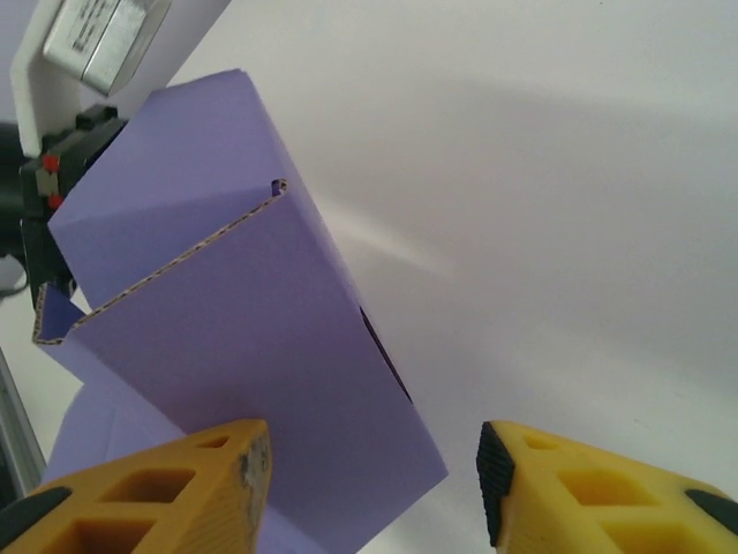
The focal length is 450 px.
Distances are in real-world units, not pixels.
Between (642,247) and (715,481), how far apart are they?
12.4 centimetres

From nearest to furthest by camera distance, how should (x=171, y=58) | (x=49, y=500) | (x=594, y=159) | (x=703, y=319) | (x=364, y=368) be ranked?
(x=49, y=500) < (x=364, y=368) < (x=703, y=319) < (x=594, y=159) < (x=171, y=58)

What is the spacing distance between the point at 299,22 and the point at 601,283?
0.513 meters

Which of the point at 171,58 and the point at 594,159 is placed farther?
the point at 171,58

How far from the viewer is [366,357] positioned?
0.313ft

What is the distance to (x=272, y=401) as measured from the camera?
0.293 feet

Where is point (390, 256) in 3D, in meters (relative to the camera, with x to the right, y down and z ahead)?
(0.014, -0.015, 0.346)

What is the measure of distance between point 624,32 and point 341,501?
1.230 ft

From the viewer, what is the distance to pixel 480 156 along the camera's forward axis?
0.345 metres

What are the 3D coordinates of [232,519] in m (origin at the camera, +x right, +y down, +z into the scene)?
(-0.023, 0.041, 0.075)

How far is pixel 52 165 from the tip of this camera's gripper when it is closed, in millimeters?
161

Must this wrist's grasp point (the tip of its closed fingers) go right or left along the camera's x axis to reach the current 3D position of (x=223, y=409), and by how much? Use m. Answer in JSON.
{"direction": "left", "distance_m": 0.029}

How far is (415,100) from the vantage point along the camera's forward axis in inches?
16.02

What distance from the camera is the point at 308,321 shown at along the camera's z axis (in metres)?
0.086

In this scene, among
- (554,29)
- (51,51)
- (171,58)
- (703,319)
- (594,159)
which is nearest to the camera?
(51,51)

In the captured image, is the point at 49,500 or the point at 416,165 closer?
the point at 49,500

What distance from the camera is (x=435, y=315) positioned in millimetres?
306

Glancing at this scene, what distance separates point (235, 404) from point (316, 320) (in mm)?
23

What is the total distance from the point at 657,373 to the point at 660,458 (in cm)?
4.2

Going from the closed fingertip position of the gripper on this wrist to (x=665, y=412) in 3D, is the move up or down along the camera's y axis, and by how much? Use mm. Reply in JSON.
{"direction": "down", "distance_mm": 32}

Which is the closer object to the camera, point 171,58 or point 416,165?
point 416,165

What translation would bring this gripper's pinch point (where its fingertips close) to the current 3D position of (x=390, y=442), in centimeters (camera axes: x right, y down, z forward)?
(0.4, 0.4, 1.4)

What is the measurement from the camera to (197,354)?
0.080 m

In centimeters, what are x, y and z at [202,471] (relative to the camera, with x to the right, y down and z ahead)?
(-2.7, 3.1, 7.1)

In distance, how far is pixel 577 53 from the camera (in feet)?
1.119

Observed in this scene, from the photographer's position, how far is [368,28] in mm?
496
